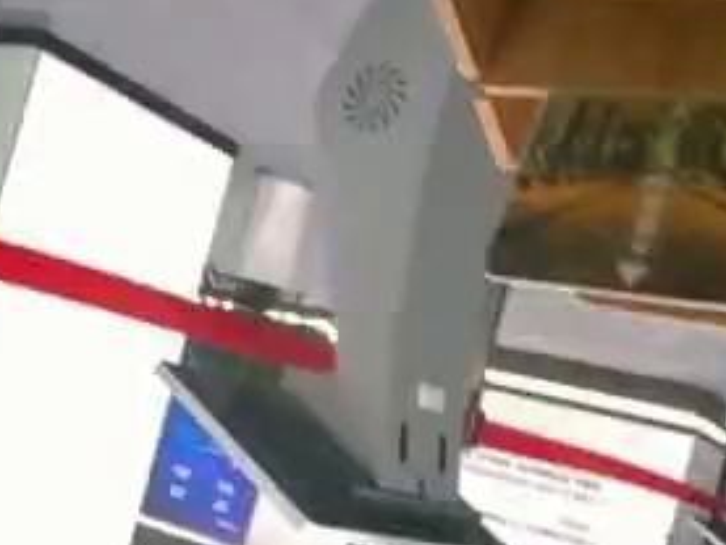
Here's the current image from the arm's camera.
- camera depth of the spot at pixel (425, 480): 142 cm
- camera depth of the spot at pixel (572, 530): 753 cm
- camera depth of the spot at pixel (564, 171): 20 cm
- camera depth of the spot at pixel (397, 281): 140 cm
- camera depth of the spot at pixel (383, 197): 144 cm
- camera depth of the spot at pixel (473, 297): 151 cm
